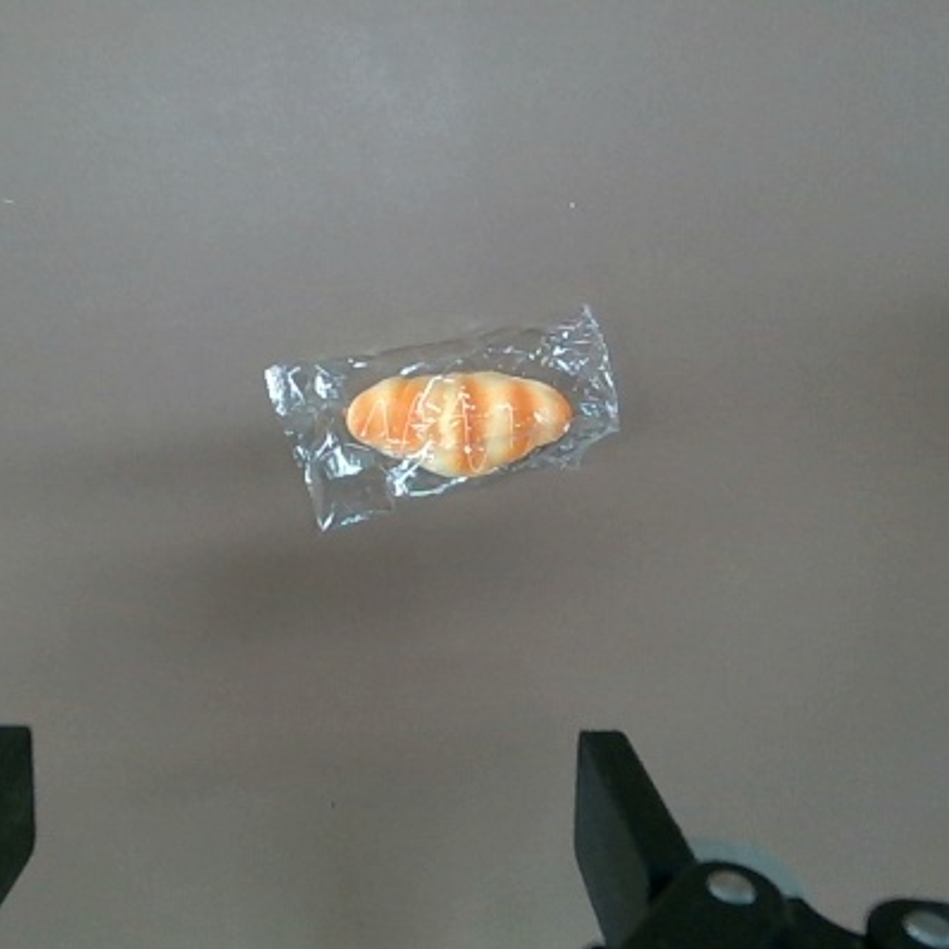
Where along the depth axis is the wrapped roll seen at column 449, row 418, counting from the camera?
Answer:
About 552 millimeters.
